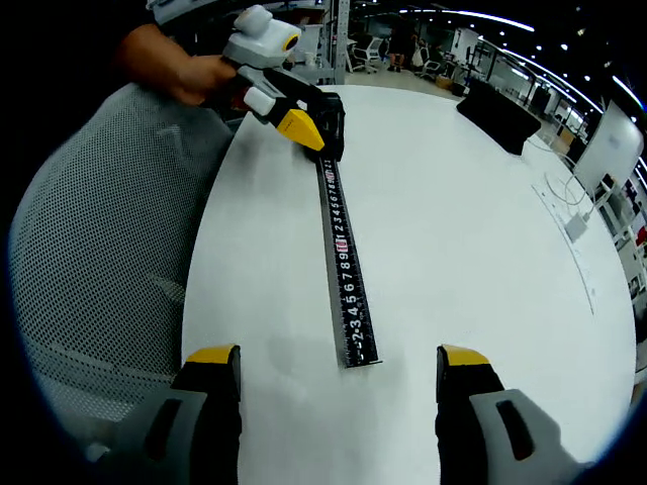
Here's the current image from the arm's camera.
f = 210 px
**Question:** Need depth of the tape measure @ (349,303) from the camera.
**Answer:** It's roughly 15.8 centimetres from the lens.

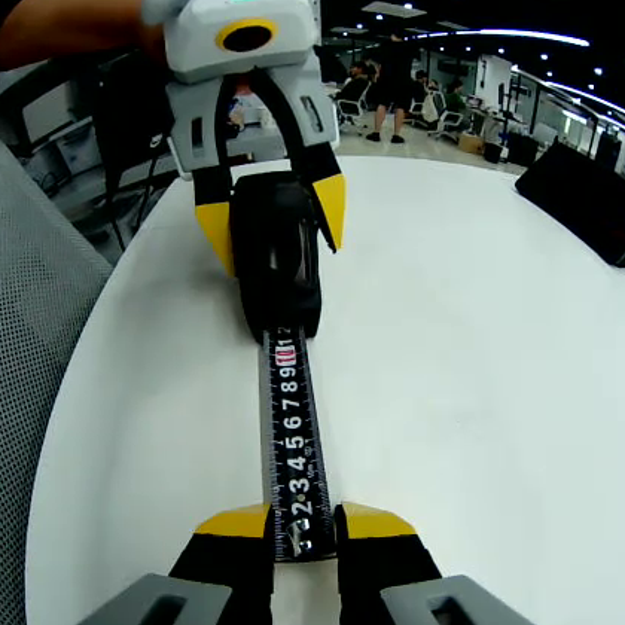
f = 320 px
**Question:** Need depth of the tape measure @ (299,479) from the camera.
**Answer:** It's roughly 12.6 centimetres from the lens.

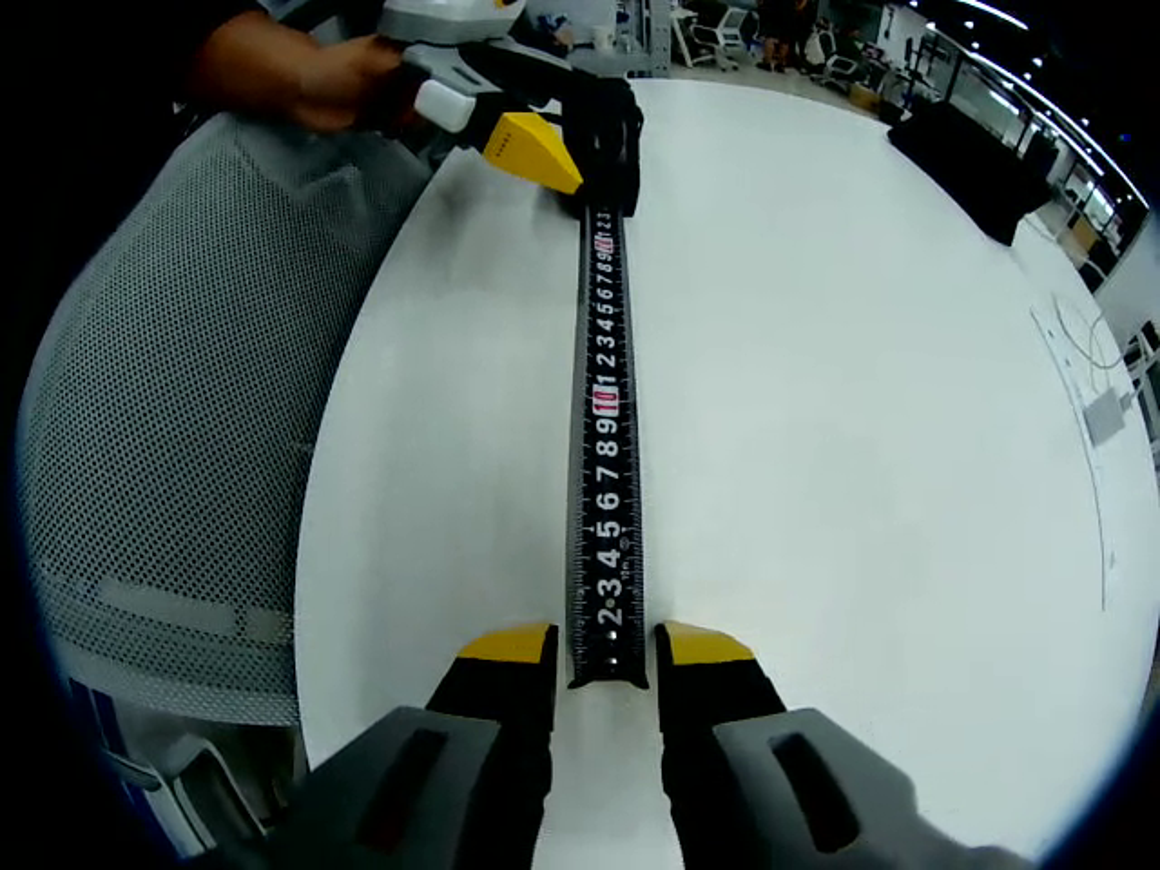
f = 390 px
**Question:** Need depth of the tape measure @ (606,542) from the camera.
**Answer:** It's roughly 12.5 centimetres from the lens.

